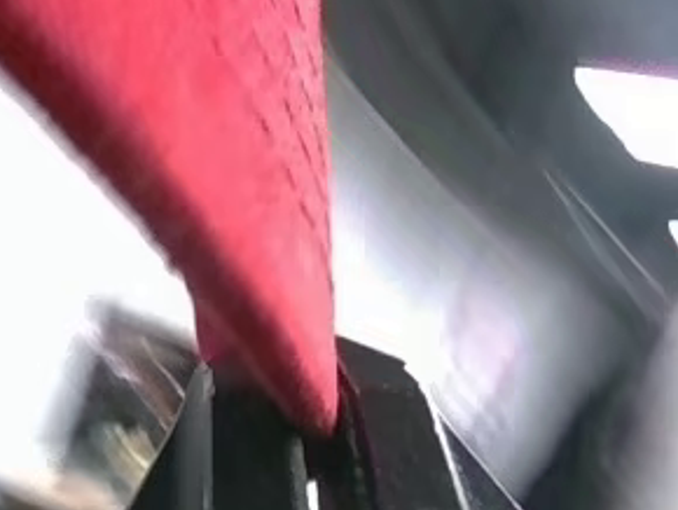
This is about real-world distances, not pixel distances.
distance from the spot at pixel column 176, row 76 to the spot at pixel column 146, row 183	1.0cm
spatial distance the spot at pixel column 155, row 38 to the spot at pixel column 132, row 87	0.7cm
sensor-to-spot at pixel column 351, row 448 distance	7.3cm
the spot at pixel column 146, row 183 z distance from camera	6.8cm
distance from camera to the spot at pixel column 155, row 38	7.1cm
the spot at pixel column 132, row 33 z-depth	6.8cm
